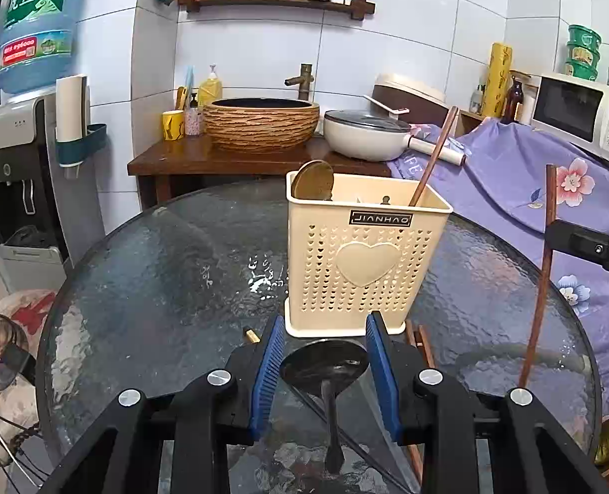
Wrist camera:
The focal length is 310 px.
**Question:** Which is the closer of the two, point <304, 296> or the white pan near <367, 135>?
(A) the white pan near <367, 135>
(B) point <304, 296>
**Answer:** (B) point <304, 296>

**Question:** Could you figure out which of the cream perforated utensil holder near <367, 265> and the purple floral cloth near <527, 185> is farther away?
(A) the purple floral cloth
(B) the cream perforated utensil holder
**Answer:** (A) the purple floral cloth

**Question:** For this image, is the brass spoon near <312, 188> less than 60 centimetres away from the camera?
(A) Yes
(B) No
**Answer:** (A) Yes

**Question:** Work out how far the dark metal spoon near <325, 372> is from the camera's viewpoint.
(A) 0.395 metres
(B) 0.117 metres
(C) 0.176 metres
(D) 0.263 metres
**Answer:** (B) 0.117 metres

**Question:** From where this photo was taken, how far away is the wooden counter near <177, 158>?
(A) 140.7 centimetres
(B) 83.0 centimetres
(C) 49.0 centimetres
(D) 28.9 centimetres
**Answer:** (B) 83.0 centimetres

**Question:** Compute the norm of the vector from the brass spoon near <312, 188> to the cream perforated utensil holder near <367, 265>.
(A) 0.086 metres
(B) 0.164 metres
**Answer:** (A) 0.086 metres

